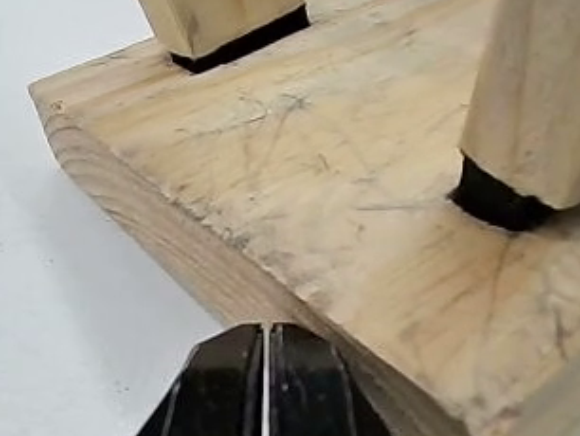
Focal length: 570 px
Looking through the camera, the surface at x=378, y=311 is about 8.5 cm away.
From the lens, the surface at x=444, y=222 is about 9.9 cm away.
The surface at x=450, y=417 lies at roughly 7.3 cm from the camera.
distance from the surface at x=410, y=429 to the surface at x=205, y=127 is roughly 7.7 cm
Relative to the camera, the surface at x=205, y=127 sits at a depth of 12.8 cm.
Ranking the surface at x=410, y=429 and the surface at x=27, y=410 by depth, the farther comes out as the surface at x=27, y=410.
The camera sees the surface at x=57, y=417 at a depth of 12.0 cm.
